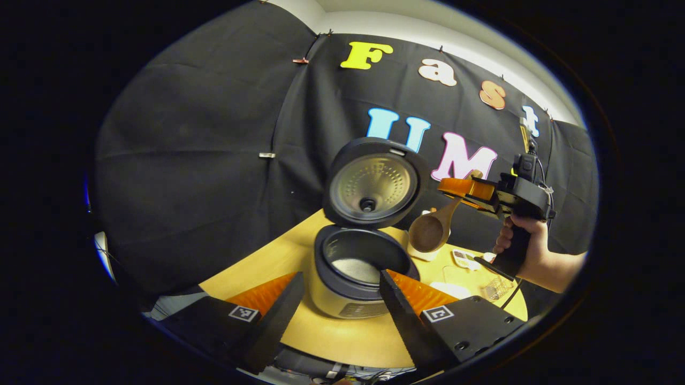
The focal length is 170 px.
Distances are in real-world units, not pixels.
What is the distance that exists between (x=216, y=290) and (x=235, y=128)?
74.0 centimetres

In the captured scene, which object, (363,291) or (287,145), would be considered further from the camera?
(287,145)

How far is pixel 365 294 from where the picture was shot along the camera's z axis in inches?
9.49

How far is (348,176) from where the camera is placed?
0.368 metres

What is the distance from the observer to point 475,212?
2.563 feet

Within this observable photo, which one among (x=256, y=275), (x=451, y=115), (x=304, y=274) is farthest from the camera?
(x=451, y=115)

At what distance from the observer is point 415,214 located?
89.1 cm

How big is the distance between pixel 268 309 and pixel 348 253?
39.4 cm

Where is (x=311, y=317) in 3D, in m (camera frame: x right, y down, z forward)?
(-0.069, 0.311, 0.279)

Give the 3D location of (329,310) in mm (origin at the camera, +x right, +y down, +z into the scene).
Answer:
(-25, 258, 259)

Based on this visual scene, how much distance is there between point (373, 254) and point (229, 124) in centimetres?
82.0

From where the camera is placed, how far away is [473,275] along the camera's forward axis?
19.86 inches

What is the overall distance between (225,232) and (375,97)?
1.178 metres

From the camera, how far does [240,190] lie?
0.789m

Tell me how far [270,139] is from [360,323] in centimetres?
103.9

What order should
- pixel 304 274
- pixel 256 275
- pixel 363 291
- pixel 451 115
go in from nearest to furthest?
pixel 363 291, pixel 256 275, pixel 304 274, pixel 451 115

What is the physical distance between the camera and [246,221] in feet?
2.912

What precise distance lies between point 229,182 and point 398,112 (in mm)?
969

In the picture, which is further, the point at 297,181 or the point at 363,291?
the point at 297,181

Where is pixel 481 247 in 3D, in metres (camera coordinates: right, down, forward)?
(0.924, 0.404, 0.799)

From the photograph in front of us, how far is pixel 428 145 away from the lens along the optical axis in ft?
2.604

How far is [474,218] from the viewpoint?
0.787 meters

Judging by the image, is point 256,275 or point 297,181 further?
point 297,181
